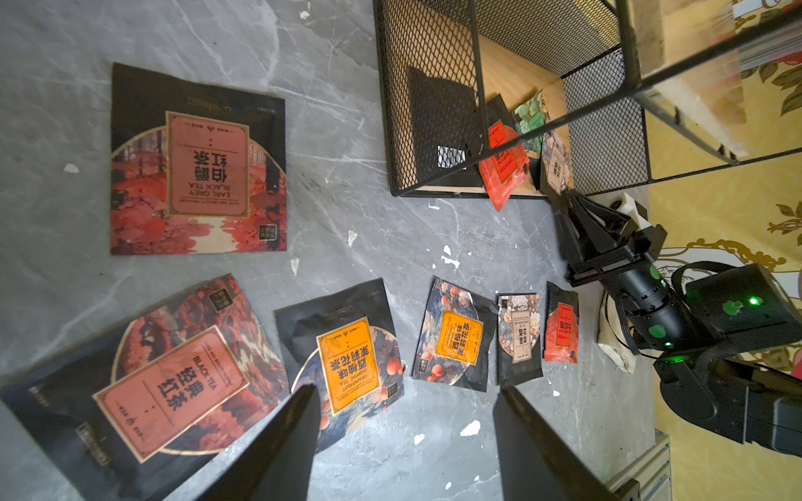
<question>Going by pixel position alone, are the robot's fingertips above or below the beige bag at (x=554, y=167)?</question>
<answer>below</answer>
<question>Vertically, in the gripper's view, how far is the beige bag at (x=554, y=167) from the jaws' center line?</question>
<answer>up by 0.010 metres</answer>
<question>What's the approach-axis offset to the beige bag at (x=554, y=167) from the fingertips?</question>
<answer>approximately 0.289 metres</answer>
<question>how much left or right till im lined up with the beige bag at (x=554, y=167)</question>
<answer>right by 0.190 metres</answer>
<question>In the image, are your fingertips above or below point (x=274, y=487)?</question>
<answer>above</answer>
